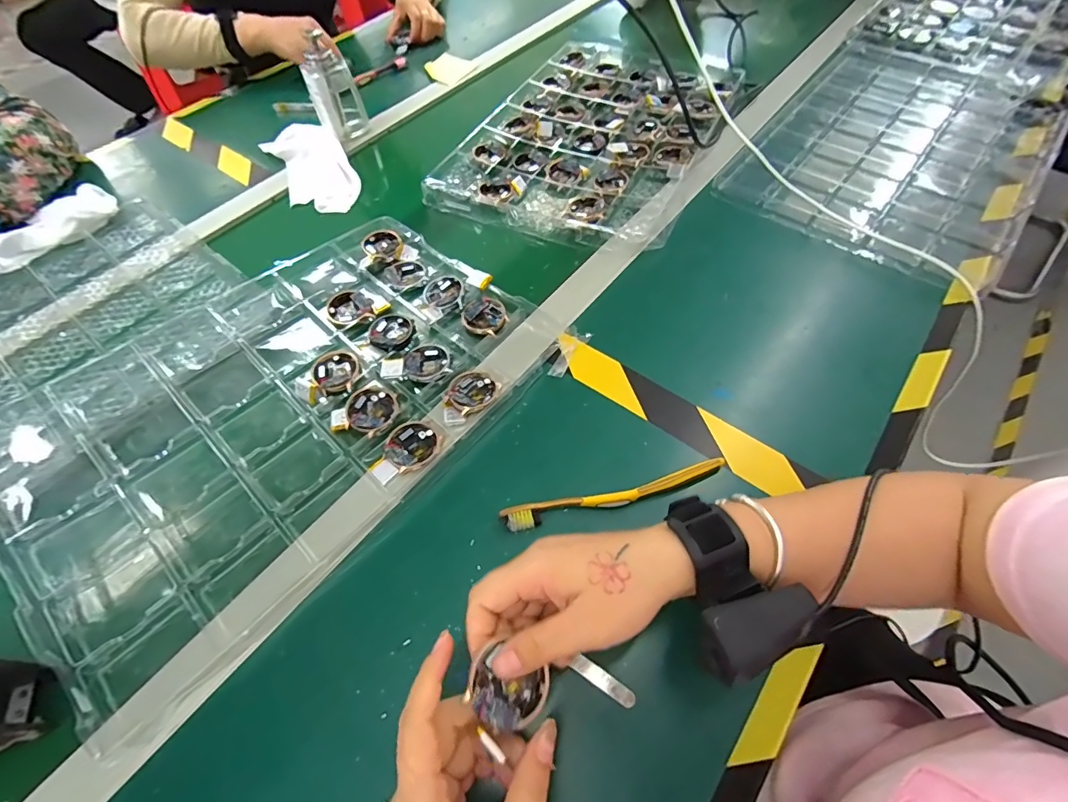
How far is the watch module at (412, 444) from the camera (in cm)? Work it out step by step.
Endpoints: (432, 426), (395, 468)
True span ≈ 4.7 cm
Apparent span = sqrt((432 - 395)^2 + (468 - 426)^2) = 56 px
Focal length ≈ 470 px
Depth = focal length * true span / apparent span = 470 * 4.7 / 56 = 39.4 cm
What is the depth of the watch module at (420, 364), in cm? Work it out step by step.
Endpoints: (380, 376), (450, 356)
True span ≈ 6.9 cm
Apparent span = sqrt((450 - 380)^2 + (376 - 356)^2) = 73 px
Depth = focal length * true span / apparent span = 470 * 6.9 / 73 = 44.4 cm
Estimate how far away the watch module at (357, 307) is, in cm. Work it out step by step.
Endpoints: (329, 320), (386, 301)
True span ≈ 6.3 cm
Apparent span = sqrt((386 - 329)^2 + (320 - 301)^2) = 60 px
Depth = focal length * true span / apparent span = 470 * 6.3 / 60 = 49.4 cm
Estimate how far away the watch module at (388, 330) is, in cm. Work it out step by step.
Endpoints: (367, 332), (415, 332)
True span ≈ 4.8 cm
Apparent span = 415 - 367 = 48 px
Depth = focal length * true span / apparent span = 470 * 4.8 / 48 = 47.0 cm
